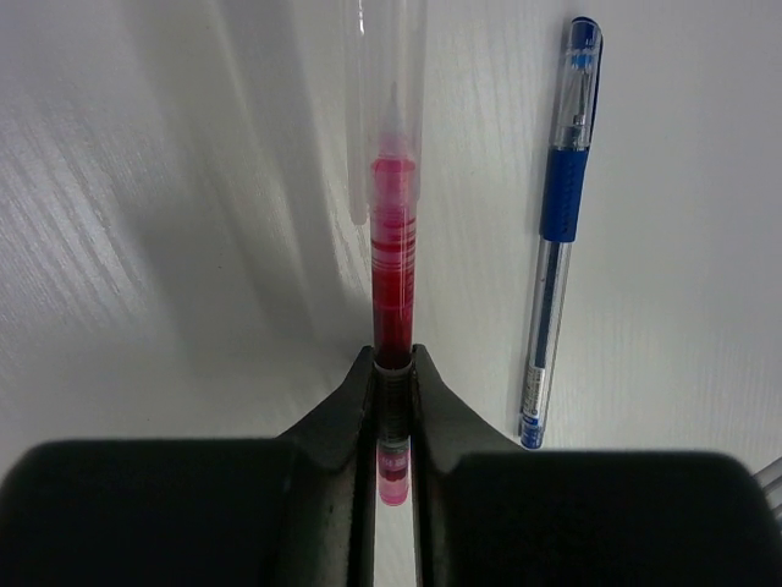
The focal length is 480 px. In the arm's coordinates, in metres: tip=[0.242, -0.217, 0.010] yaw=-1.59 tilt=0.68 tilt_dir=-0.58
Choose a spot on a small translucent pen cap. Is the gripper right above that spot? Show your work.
Small translucent pen cap: pixel (579, 82)
Spot straight below the gripper: (387, 350)
Offset right in the picture ≈ 0.059 m
Offset up in the picture ≈ 0.079 m
Picture right, in the arm's axes = (cos(yaw), sin(yaw)) = (cos(-1.59), sin(-1.59)) = (-0.019, -1.000)
Picture up, in the arm's axes = (-sin(yaw), cos(yaw)) = (1.000, -0.019)
Move = offset right × picture right + offset up × picture up = 0.059 × (-0.019, -1.000) + 0.079 × (1.000, -0.019) = (0.078, -0.061) m
Target = tip + move = (0.242, -0.217) + (0.078, -0.061) = (0.320, -0.278) m
Distance to move = √(0.078² + (-0.061)²) = 0.099 m
Lined up (within 0.02 m)? 0.099 ≥ 0.02, so no
